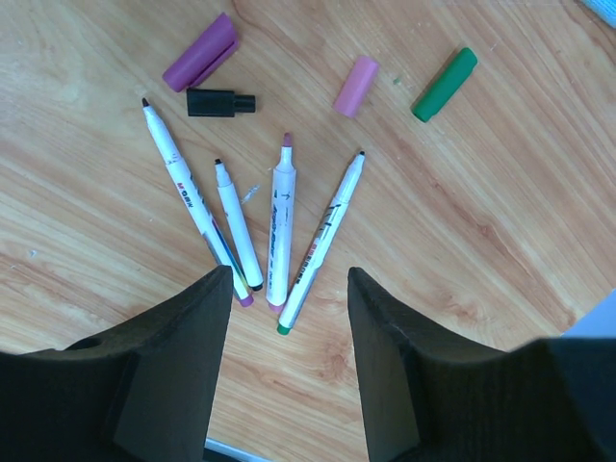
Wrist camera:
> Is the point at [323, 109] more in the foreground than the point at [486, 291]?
Yes.
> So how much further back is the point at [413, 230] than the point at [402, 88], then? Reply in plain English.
1.6 inches more distance.
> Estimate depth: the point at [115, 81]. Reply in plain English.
Depth: 7.1 inches.
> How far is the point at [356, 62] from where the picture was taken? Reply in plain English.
Its depth is about 7.7 inches.
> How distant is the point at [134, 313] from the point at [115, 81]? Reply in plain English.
Roughly 5.4 inches in a straight line.
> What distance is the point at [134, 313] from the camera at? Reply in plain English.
Close to 9.2 inches.
